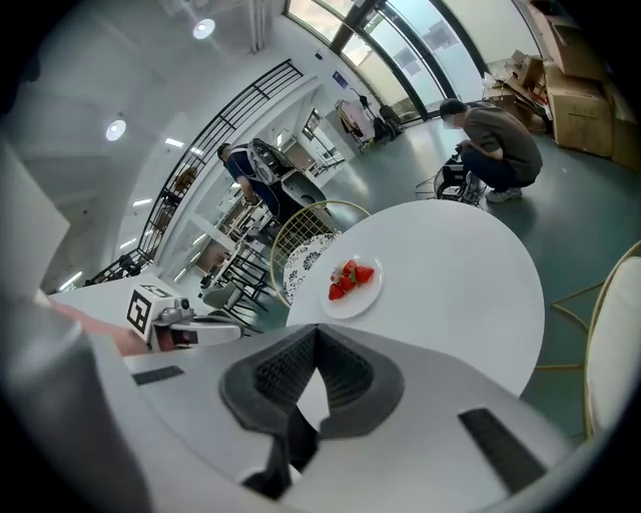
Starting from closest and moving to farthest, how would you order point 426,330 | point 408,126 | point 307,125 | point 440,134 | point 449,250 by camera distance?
1. point 426,330
2. point 449,250
3. point 440,134
4. point 408,126
5. point 307,125

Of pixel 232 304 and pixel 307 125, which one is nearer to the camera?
pixel 232 304

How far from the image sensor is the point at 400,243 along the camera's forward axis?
0.928 feet

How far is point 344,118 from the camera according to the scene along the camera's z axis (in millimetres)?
3143

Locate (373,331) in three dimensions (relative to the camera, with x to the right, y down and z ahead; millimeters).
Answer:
(84, 121, 216)

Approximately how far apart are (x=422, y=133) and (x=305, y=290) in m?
3.632

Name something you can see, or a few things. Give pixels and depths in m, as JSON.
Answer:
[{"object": "plate", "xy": [351, 305], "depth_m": 0.274}]

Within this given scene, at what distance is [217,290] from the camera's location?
162.0cm

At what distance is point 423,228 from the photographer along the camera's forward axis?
260 millimetres

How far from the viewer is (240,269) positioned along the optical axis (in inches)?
93.64

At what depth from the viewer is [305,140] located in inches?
179.44

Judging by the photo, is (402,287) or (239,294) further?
(239,294)

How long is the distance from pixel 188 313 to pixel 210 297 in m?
1.845

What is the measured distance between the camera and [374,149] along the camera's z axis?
10.920 ft

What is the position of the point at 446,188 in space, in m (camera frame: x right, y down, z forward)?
(1.109, -0.577, 1.036)

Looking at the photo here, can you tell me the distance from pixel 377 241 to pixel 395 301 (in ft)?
0.505

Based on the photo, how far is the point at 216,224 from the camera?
4.118 metres

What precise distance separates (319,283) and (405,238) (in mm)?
230
